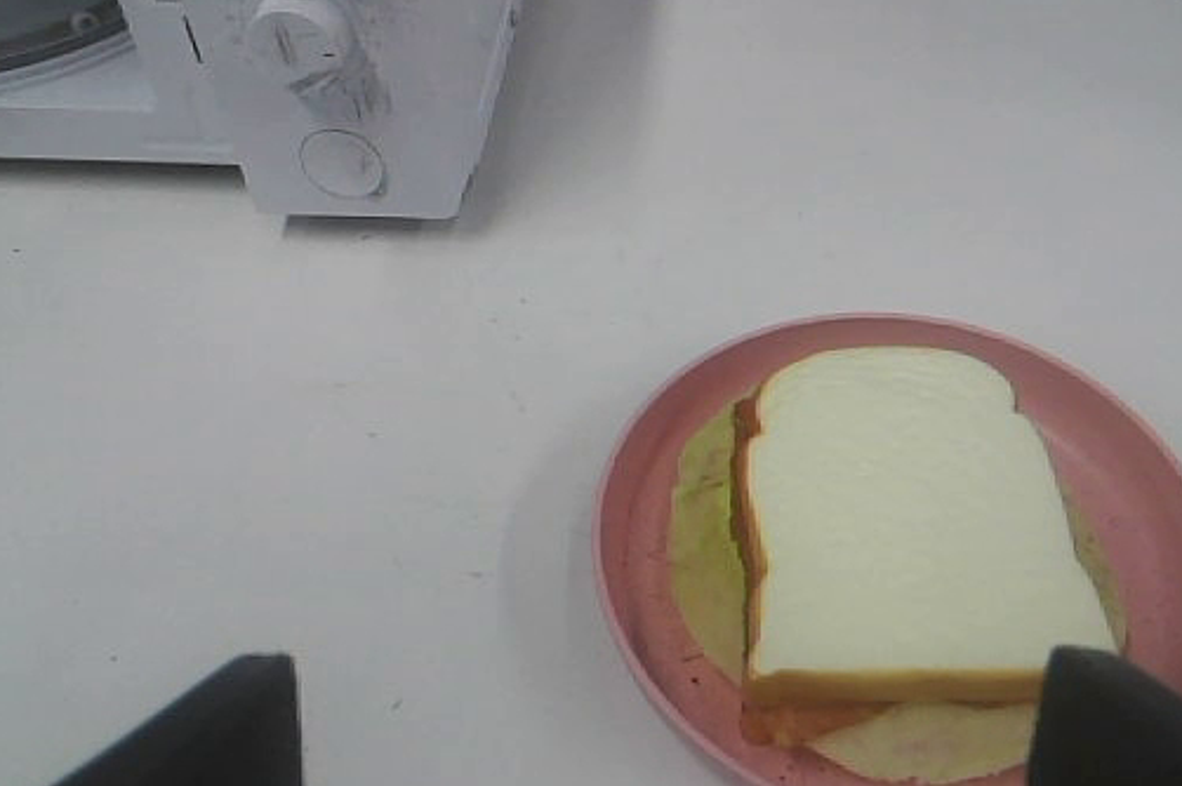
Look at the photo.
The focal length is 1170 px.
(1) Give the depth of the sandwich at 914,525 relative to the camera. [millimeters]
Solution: 375 mm
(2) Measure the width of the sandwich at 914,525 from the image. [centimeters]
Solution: 13 cm
